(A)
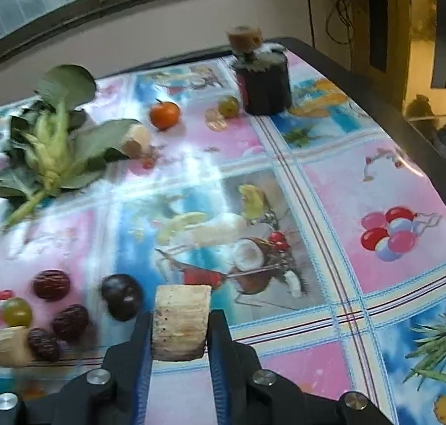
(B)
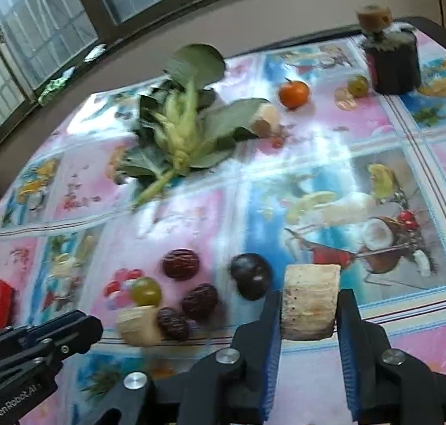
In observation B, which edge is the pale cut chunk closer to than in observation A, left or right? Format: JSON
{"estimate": "right"}
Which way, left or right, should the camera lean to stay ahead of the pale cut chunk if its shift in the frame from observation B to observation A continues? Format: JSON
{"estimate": "left"}
